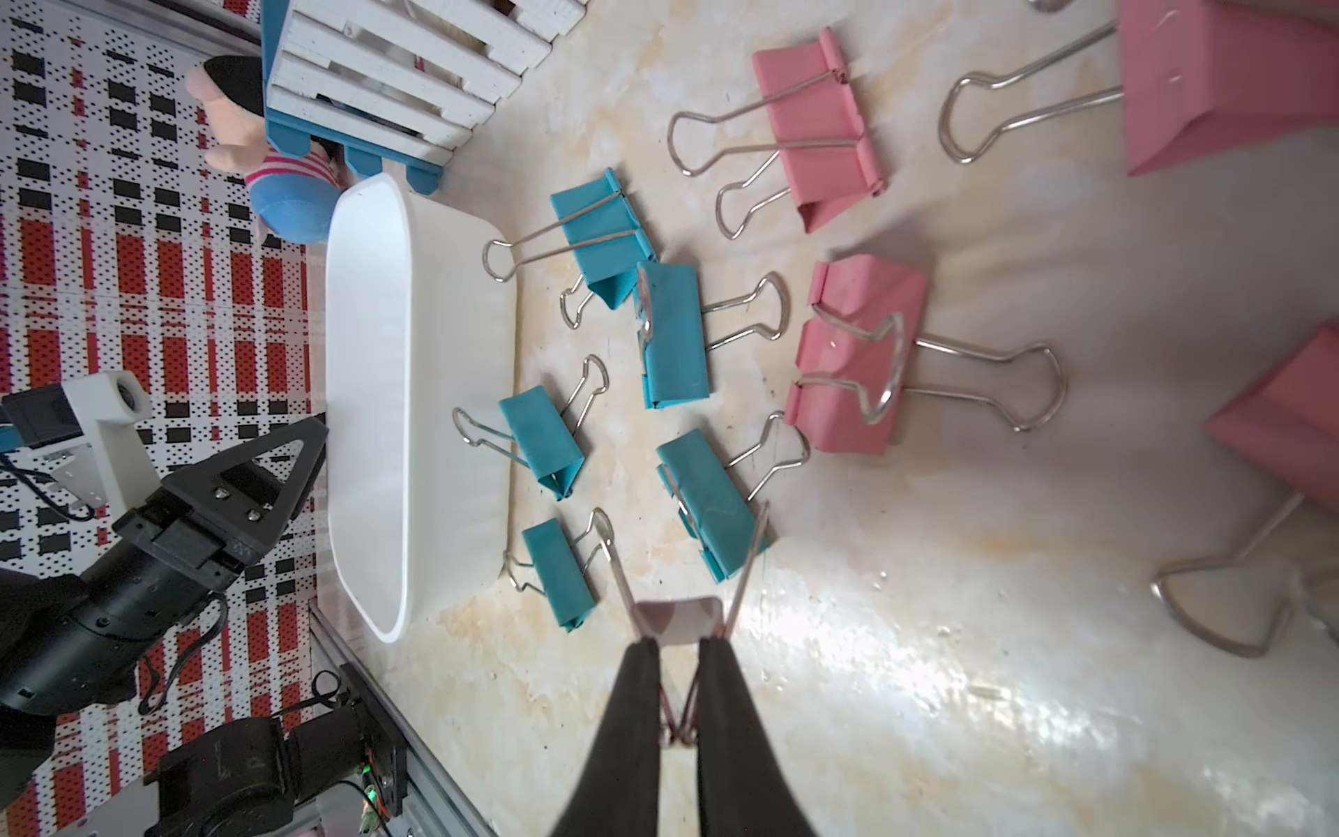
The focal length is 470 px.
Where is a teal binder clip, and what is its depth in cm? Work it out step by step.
Location: (551, 451)
Endpoints: (527, 390), (569, 495)
Apparent size = √((569 - 527)² + (495 - 390)²) = 113 px
Physical size ≈ 5.7 cm
Distance from the camera = focal length × physical size / apparent size = 470 × 5.7 / 113 = 23.7 cm
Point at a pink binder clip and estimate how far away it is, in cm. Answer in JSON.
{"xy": [867, 294], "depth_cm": 12.4}
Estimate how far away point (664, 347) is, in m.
0.177
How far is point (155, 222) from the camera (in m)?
0.608
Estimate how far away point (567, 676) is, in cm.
26.3
